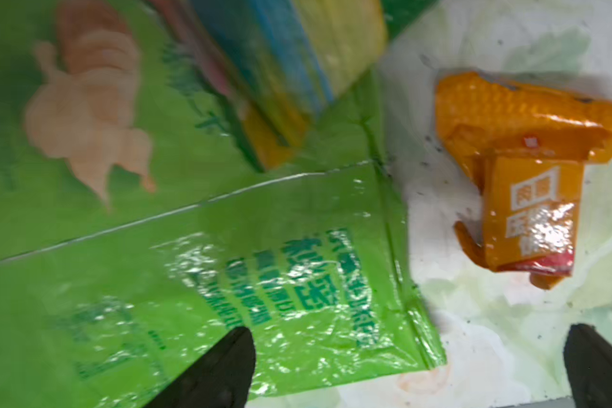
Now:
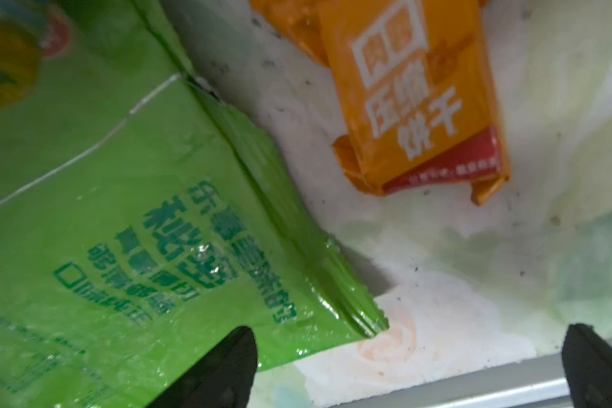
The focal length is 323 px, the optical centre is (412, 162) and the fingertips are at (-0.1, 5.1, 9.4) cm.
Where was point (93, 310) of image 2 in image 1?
[200, 312]
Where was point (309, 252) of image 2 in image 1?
[405, 296]
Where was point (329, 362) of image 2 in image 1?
[366, 389]
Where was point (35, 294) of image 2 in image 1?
[163, 289]
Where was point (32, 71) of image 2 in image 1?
[295, 141]
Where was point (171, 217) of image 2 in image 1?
[307, 248]
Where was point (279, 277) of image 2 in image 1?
[372, 310]
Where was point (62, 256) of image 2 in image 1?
[206, 262]
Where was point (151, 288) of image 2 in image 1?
[261, 301]
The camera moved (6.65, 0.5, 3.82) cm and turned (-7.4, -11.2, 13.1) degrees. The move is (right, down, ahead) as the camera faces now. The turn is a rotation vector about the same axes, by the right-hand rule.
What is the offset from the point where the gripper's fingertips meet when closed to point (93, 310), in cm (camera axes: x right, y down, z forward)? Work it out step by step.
In image 1: (200, 312)
Lens distortion: small
With the camera's turn undone = (200, 312) rotated by (7.4, 11.2, -13.1) degrees = (317, 284)
Shift in x = 317 - 93 = 224 px
Pixels from centre = 317 - 412 = -95 px
Depth = (focal length · move right - pixels from centre · move ahead) / shift = (323 · 6.65 - (-95) · 3.82) / 224 = (2147.95 - (-362.9)) / 224 = 2510.85 / 224 = 11.2 cm
Right of the camera ≈ -11.1 cm
Down from the camera ≈ 4.8 cm
Offset = (right, down, depth) - fingertips = (-11.1, 4.8, 11.2) - (-0.1, 5.1, 9.4) = (-11.0, -0.3, 1.8) cm
Between the fingers? no
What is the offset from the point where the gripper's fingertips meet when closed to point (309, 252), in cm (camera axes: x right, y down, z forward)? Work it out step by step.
In image 1: (405, 296)
Lens distortion: small
With the camera's turn undone = (405, 296) rotated by (7.4, 11.2, -13.1) degrees = (493, 243)
Shift in x = 493 - 309 = 184 px
Pixels from centre = 493 - 412 = 81 px
Depth = (focal length · move right - pixels from centre · move ahead) / shift = (323 · 6.65 - 81 · 3.82) / 184 = (2147.95 - 309.42) / 184 = 1838.53 / 184 = 10.0 cm
Right of the camera ≈ -3.2 cm
Down from the camera ≈ 2.6 cm
Offset = (right, down, depth) - fingertips = (-3.2, 2.6, 10.0) - (-0.1, 5.1, 9.4) = (-3.1, -2.5, 0.6) cm
Between the fingers? no
